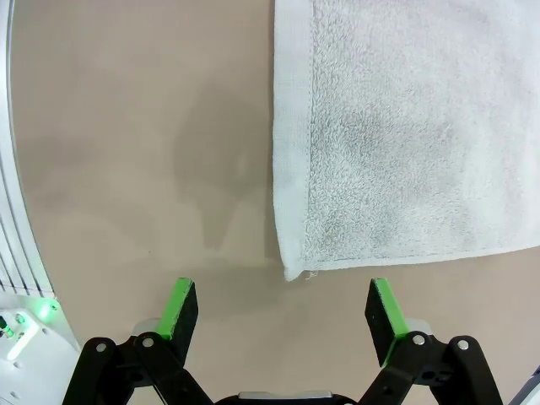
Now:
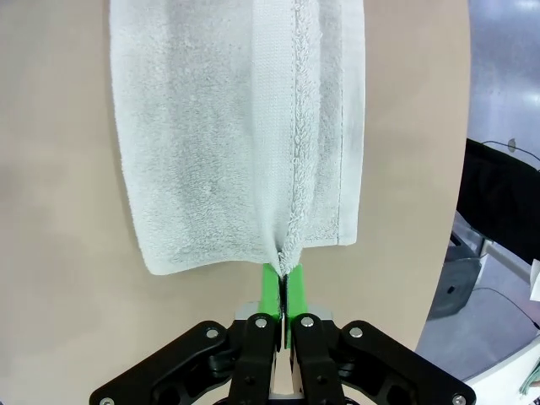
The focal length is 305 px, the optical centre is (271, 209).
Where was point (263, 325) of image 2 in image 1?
on the gripper
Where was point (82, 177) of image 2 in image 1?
[489, 176]
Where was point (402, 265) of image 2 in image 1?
out of view
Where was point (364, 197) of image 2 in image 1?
out of view
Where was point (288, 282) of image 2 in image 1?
on the gripper
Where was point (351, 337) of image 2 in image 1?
on the gripper
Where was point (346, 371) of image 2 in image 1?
on the gripper
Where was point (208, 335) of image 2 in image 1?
on the gripper
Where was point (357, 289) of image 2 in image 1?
out of view
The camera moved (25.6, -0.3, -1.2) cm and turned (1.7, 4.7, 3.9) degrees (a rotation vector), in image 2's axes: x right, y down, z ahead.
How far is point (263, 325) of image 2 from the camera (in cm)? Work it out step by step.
Match in image 1: it moves with the camera, so can't triangulate
Depth ≈ 10.3 cm
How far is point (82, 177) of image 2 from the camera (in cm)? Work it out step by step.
Match in image 1: (489, 176)
Lens distortion: too large to triangulate
Depth ≈ 18.4 cm
